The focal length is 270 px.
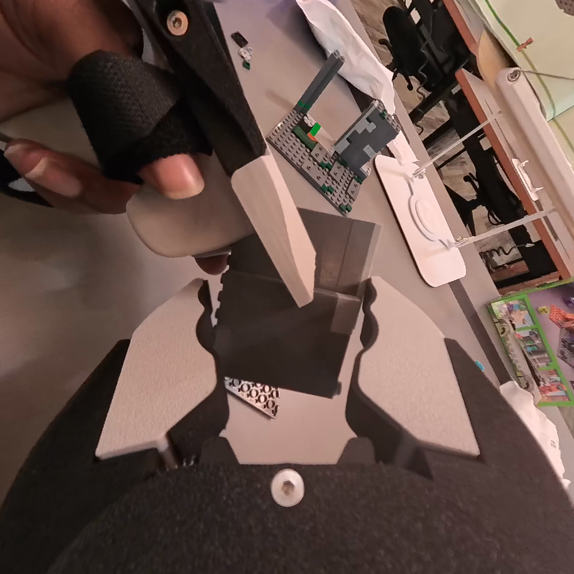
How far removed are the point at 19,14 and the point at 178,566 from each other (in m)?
0.138

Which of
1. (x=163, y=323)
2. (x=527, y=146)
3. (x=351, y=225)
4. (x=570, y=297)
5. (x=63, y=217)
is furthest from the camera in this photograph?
(x=570, y=297)

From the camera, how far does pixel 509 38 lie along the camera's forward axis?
0.306 m

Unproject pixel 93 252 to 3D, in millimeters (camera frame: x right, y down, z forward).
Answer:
(-123, -22, 175)

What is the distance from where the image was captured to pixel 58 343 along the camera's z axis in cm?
15.1

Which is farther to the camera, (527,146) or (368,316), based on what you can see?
(527,146)

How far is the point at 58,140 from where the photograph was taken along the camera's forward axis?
0.109 meters

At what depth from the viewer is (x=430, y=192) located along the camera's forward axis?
1.678ft

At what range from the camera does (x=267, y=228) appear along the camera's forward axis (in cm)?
9.2

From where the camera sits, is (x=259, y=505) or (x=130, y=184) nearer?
(x=259, y=505)

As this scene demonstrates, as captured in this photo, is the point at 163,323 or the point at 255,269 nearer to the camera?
the point at 163,323

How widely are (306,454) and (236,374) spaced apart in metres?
0.132

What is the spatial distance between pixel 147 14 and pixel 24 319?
15.5cm

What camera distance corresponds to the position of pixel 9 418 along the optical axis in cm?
13.0

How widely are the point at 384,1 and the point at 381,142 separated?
4.772 metres

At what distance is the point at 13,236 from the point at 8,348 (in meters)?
0.064

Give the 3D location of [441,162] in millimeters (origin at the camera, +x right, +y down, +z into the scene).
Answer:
(1475, -1188, 2648)

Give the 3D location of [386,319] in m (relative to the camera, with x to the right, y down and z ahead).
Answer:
(0.035, 0.012, 0.097)

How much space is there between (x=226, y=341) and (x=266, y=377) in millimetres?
24

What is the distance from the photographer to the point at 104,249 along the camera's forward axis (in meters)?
0.179

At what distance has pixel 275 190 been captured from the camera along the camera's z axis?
0.288 feet

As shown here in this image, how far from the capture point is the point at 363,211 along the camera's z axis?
370mm

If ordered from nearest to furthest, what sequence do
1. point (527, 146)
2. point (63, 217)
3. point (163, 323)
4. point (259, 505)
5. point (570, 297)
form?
1. point (259, 505)
2. point (163, 323)
3. point (63, 217)
4. point (527, 146)
5. point (570, 297)
